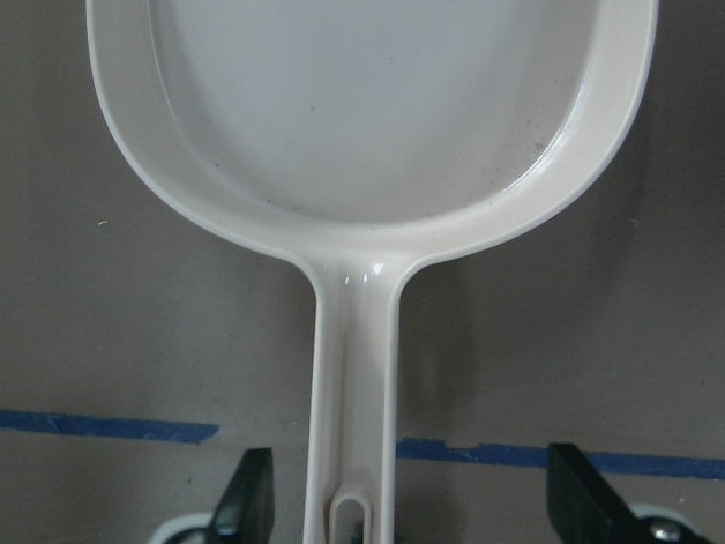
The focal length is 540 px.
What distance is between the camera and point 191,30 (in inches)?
9.92

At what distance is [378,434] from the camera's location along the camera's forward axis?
18.1 cm

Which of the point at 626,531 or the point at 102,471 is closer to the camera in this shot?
the point at 626,531

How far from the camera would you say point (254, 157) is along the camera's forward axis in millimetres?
255

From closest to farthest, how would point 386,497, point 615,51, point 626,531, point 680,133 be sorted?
point 626,531, point 386,497, point 615,51, point 680,133

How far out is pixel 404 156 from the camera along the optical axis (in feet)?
0.83

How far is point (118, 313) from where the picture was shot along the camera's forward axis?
0.867 feet

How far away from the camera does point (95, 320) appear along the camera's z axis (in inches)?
10.43

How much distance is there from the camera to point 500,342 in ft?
0.85

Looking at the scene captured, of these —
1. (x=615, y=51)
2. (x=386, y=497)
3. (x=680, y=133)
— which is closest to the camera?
(x=386, y=497)

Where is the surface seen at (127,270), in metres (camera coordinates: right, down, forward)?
(-0.115, -0.001, 0.263)

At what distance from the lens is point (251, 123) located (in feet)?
0.83

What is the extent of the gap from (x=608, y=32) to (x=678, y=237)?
0.10 metres

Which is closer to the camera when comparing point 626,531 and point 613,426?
point 626,531

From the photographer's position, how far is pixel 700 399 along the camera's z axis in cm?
25.6

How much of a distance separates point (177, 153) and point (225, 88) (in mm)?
38

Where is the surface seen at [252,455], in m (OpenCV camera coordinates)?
(-0.050, 0.084, 0.246)

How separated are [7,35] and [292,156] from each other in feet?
0.49

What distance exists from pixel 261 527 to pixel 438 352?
15.0cm

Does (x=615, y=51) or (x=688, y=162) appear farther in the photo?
(x=688, y=162)

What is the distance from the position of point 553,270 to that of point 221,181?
0.538 feet

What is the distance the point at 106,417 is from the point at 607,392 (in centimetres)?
24.6

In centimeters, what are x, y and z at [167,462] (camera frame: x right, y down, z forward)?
(-9.7, 9.5, 26.7)
